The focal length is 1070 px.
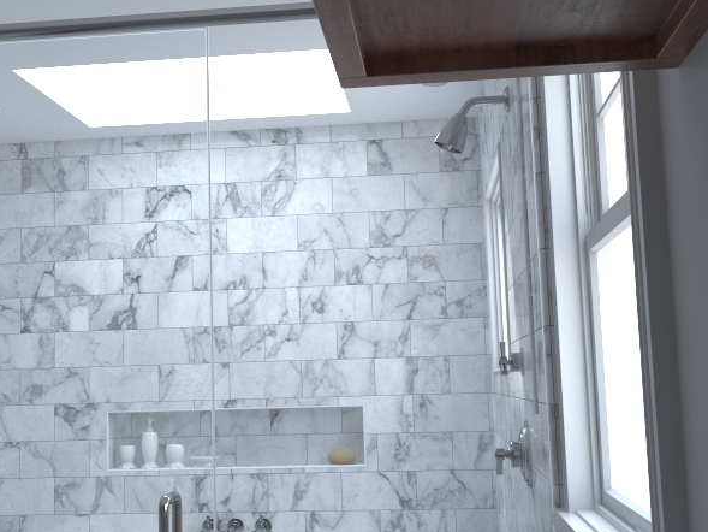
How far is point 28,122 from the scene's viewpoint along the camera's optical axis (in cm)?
718

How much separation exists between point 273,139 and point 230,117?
0.35 m

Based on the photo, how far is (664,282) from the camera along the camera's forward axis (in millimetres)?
1224

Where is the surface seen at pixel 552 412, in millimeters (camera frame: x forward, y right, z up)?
(2220, 407, -300)

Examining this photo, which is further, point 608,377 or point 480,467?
point 480,467

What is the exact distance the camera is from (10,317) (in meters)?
6.74

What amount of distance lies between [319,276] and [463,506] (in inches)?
67.6

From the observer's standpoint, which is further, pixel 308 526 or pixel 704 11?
pixel 308 526

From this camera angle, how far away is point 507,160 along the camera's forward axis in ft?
20.6

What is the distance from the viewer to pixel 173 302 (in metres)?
6.77

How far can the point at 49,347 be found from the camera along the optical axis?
21.7ft

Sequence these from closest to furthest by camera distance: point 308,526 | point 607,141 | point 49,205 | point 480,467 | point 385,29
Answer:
point 385,29 → point 607,141 → point 308,526 → point 480,467 → point 49,205

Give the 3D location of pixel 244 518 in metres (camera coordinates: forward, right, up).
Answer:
(6.08, -0.62, -1.44)

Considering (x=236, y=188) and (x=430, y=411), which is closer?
(x=430, y=411)

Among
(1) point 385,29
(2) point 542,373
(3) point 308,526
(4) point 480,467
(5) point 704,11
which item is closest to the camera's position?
(5) point 704,11

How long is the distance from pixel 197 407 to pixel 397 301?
1483 millimetres

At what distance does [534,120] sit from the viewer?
7.52 ft

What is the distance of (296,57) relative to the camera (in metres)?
7.67

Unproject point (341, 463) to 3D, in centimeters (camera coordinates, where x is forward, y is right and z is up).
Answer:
(634, -7, -117)

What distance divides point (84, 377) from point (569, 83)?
4906mm

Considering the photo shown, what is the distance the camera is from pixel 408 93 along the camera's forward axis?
7.41 metres

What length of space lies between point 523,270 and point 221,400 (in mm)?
2022

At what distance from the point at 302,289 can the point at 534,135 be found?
4688 millimetres
